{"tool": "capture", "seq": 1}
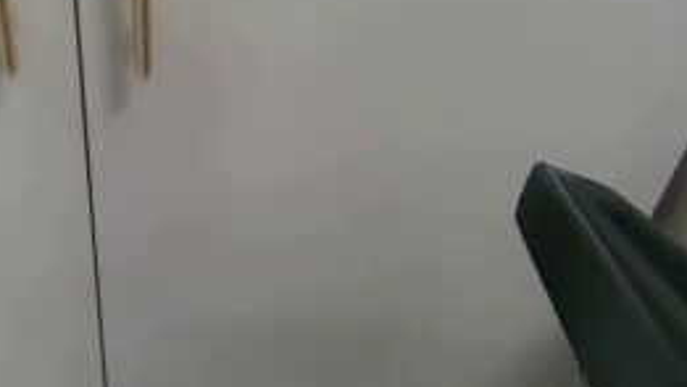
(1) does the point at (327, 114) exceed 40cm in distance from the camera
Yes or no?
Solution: Yes
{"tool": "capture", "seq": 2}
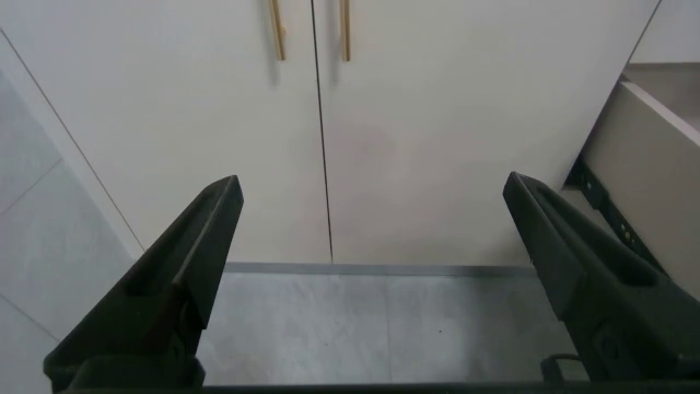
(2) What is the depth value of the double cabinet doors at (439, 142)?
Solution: Estimated at 55cm.
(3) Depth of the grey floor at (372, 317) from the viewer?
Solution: 81cm from the camera.
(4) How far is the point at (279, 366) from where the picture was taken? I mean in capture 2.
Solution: It's 73cm away.
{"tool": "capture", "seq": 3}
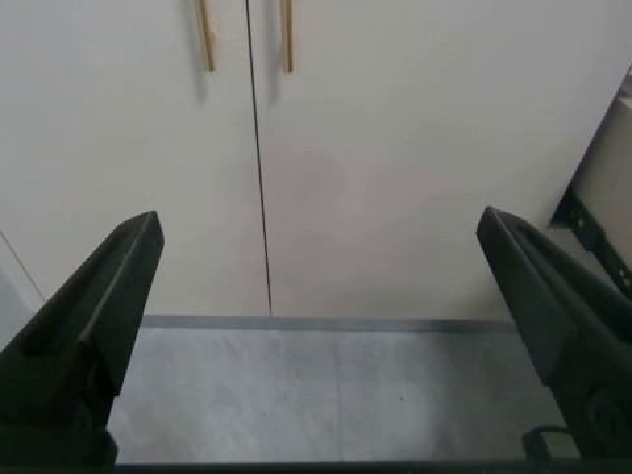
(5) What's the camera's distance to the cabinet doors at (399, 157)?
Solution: It's 54cm away.
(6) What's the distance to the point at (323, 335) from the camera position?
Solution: 89cm from the camera.
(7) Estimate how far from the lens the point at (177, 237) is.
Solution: That's 63cm.
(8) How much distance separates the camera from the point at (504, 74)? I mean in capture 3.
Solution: 47cm from the camera.
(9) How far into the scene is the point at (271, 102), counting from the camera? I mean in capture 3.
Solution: The depth is 49cm.
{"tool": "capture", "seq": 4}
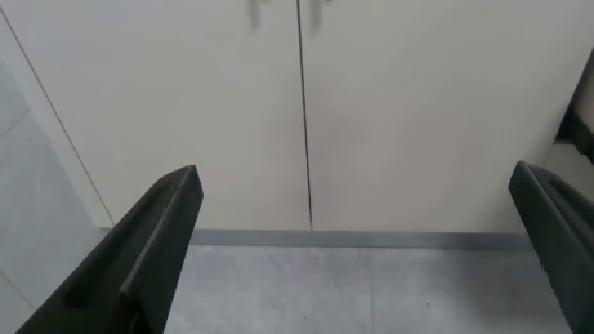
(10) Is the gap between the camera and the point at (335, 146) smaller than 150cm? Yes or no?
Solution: Yes
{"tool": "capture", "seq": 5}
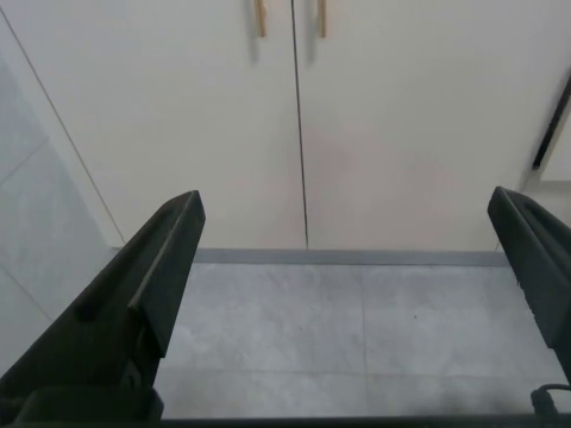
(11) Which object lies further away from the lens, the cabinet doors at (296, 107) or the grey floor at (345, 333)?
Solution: The grey floor is deeper.
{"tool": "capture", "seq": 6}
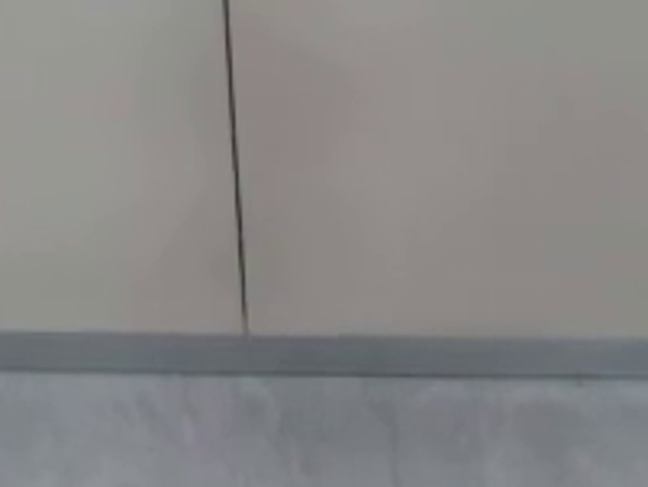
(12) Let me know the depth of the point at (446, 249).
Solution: Somewhere near 79cm.
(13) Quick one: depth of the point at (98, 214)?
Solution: The camera is 76cm from the point at (98, 214).
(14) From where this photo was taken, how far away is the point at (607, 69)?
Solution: The point at (607, 69) sits about 68cm away.
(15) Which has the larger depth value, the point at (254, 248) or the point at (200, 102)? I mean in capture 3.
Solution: The point at (254, 248) lies farther out.
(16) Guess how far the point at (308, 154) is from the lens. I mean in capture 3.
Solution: Estimated at 54cm.
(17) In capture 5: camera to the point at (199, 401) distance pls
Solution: The depth is 74cm.
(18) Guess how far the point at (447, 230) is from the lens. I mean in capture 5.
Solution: About 78cm from the camera.
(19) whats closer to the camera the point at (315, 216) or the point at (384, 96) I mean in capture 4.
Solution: The point at (384, 96) is closest.
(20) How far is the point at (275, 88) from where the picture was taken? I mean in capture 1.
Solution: About 55cm from the camera.
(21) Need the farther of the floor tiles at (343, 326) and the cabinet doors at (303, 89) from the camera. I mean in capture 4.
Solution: My answer is the floor tiles.
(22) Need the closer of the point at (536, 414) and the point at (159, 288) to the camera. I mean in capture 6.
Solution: The point at (159, 288), it seems.
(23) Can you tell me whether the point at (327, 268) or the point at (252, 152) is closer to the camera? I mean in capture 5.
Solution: Looks like the point at (252, 152).
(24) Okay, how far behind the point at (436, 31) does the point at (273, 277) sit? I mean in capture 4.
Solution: It's 34cm farther away.
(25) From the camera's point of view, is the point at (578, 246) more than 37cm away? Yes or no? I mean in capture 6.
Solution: Yes
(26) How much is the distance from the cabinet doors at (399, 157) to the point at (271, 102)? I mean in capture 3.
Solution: Best guess: 17cm.
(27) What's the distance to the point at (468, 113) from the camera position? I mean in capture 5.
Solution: About 60cm.
